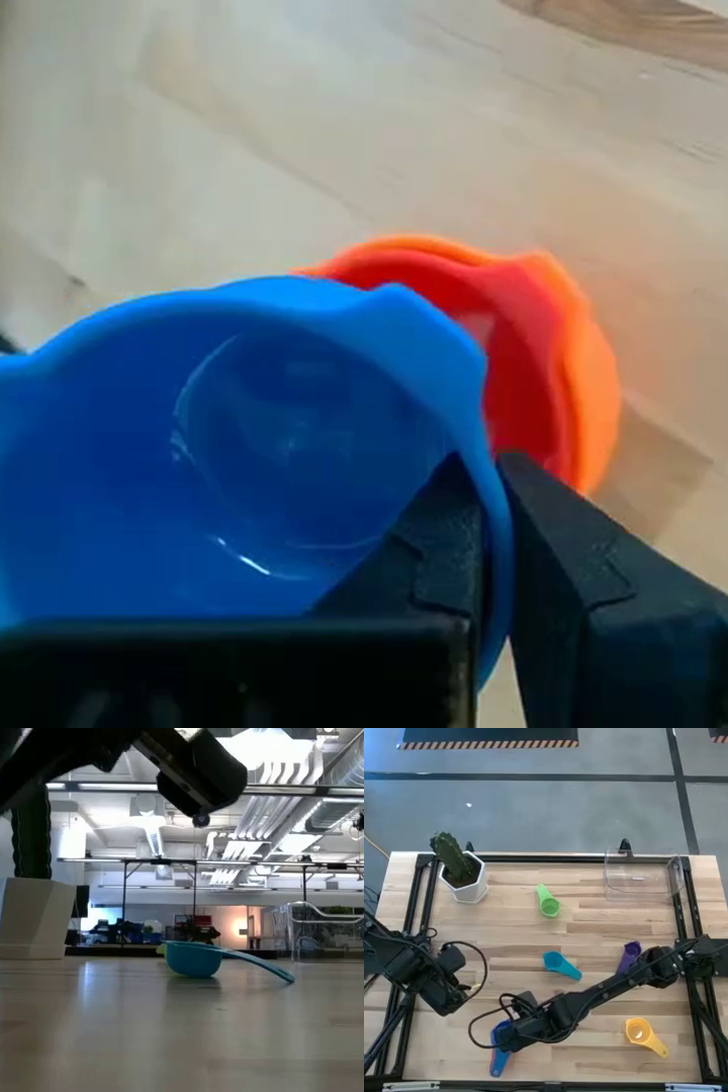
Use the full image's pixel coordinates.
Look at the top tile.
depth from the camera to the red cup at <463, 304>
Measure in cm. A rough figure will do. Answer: 14
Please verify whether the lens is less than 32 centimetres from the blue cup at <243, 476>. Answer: Yes
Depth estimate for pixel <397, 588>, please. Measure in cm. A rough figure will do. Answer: 6
